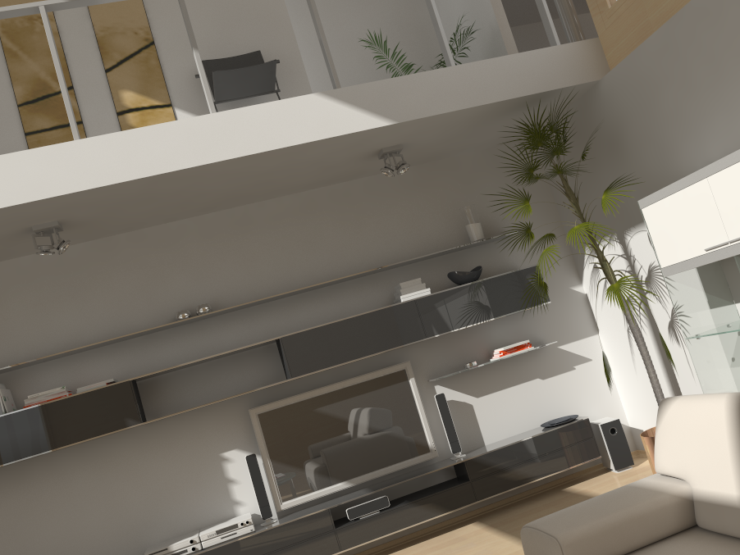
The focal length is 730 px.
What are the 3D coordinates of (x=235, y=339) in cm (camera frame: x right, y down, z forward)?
(-97, 45, 526)

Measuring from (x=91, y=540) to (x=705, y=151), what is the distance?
457cm

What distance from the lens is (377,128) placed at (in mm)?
4603

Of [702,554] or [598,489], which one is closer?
[702,554]

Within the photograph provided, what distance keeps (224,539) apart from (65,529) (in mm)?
1063

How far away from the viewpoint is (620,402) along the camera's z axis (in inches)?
227

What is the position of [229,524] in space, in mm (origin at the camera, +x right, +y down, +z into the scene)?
(-929, 1631, 4798)

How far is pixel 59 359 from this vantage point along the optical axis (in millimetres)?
4997

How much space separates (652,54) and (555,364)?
243 centimetres

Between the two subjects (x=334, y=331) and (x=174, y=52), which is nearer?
(x=334, y=331)

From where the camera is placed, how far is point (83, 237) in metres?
5.04

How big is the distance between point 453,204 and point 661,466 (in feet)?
11.2

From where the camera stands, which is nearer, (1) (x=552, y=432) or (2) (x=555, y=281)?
(1) (x=552, y=432)

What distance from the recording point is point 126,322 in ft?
16.8

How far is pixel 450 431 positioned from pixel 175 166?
8.83ft

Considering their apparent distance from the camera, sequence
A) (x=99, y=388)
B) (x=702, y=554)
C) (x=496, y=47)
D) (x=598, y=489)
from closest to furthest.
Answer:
(x=702, y=554)
(x=99, y=388)
(x=598, y=489)
(x=496, y=47)

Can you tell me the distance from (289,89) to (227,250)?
4.49ft

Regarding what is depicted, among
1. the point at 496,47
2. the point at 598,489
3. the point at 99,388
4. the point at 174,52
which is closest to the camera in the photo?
the point at 99,388

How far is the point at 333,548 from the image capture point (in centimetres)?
484

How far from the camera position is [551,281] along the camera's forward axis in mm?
5839

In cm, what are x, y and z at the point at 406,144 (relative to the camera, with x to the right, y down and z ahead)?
(26, -94, 514)

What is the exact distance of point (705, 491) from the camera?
2.38 meters

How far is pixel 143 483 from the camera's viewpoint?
496 cm
